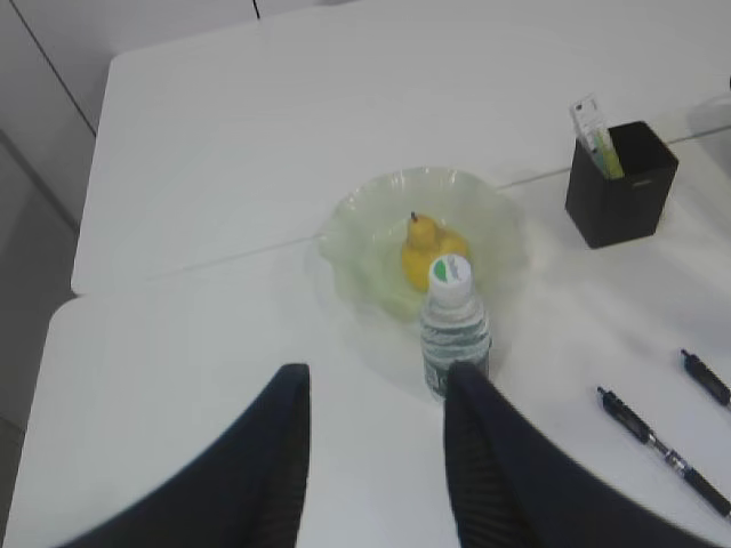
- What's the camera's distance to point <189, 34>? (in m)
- 1.09 metres or so.
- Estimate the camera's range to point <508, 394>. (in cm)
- The camera is 53 centimetres from point <508, 394>.
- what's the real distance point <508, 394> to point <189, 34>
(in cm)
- Approximately 92 centimetres.
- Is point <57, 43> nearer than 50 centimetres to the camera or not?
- No
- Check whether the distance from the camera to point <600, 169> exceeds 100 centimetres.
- No
